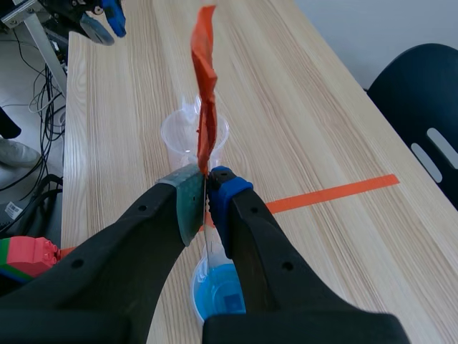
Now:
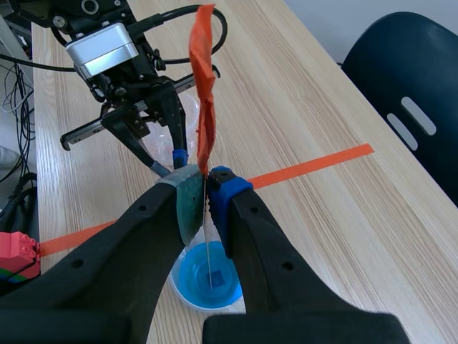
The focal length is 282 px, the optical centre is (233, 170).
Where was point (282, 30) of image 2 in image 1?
[310, 54]
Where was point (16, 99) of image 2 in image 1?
[43, 100]
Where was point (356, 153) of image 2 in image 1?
[381, 183]
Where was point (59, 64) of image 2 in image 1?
[92, 73]
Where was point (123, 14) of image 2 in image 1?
moved
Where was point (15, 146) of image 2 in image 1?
[37, 146]
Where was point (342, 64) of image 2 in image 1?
[368, 91]
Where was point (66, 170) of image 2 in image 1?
[91, 177]
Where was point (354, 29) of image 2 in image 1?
[379, 55]
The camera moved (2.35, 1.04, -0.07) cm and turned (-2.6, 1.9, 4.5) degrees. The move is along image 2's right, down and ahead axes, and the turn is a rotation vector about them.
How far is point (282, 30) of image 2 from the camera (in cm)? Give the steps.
In image 1: (310, 54)
Lens distortion: small
Corrected for the turn = (310, 54) rotated by (2.6, -1.9, -4.5) degrees = (292, 34)
Disparity in x = 292 - 282 = 10 px
Pixels from centre = 292 - 233 = 59 px
Depth = (focal length * move right - pixels from centre * move ahead) / disparity = (282 * 2.35 - 59 * (-0.07)) / 10 = (662.7 - (-4.13)) / 10 = 666.83 / 10 = 66.7 cm
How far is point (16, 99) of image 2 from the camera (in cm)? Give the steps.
In image 1: (43, 100)
Lens distortion: small
Corrected for the turn = (43, 100) rotated by (2.6, -1.9, -4.5) degrees = (21, 101)
Disparity in x = 21 - 16 = 5 px, too small to triangulate
Depth by eye ≈ 123.1 cm
